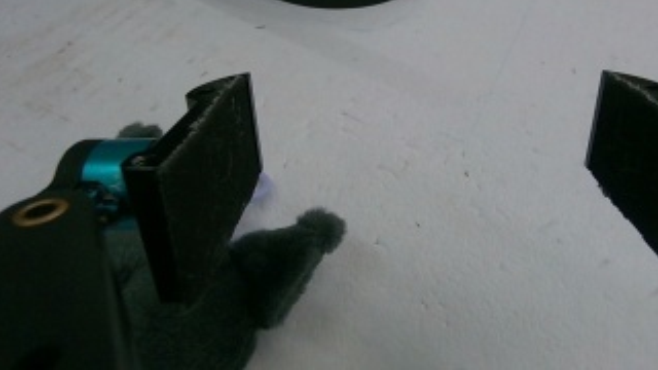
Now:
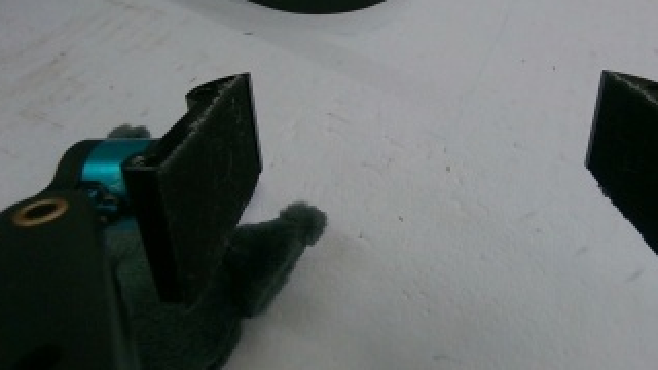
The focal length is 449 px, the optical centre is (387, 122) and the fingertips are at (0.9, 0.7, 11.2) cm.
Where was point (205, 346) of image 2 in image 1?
[220, 360]
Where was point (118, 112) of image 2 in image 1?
[126, 105]
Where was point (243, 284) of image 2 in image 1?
[260, 294]
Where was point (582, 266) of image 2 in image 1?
[605, 279]
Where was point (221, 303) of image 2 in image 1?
[237, 314]
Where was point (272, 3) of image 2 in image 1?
out of view
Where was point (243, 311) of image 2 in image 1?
[260, 322]
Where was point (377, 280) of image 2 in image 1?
[394, 289]
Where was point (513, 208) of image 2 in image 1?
[533, 217]
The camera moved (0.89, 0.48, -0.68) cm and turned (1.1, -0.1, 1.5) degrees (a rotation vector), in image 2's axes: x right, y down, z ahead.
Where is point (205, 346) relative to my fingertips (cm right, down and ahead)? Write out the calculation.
Same point in image 1: (220, 360)
Lens distortion: small
Without the rotation = (220, 360) rotated by (-1.1, 0.1, -1.5) degrees = (226, 375)
Disparity in y = 375 - 346 = 29 px
Pixels from centre = 375 - 122 = 253 px
Depth = (focal length * move down - pixels from centre * move ahead) / disparity = (449 * 0.48 - 253 * (-0.68)) / 29 = (215.52 - (-172.04)) / 29 = 387.56 / 29 = 13.4 cm
Right of the camera = (x - centre x) * depth / focal length = (205 - 387) * 13.4 / 449 = -5.4 cm
Down from the camera = (y - centre y) * depth / focal length = (346 - 122) * 13.4 / 449 = 6.7 cm
From the fingertips = (right, down, depth) - fingertips = (-5.4, 6.7, 13.4) - (0.9, 0.7, 11.2) = (-6.3, 6.0, 2.2) cm
If I closed now, would that point be between the fingertips? no
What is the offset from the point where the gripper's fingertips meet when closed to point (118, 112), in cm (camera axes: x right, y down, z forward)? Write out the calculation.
Same point in image 1: (126, 105)
Lens distortion: small
Without the rotation = (126, 105) rotated by (-1.1, 0.1, -1.5) degrees = (127, 120)
Disparity in x = 127 - 118 = 9 px, too small to triangulate
Depth by eye ~ 23.9 cm
Right of the camera ~ -14.5 cm
Down from the camera ~ -0.6 cm
From the fingertips = (right, down, depth) - fingertips = (-14.5, -0.6, 23.9) - (0.9, 0.7, 11.2) = (-15.4, -1.3, 12.7) cm
If I closed now, would that point be between the fingertips? no
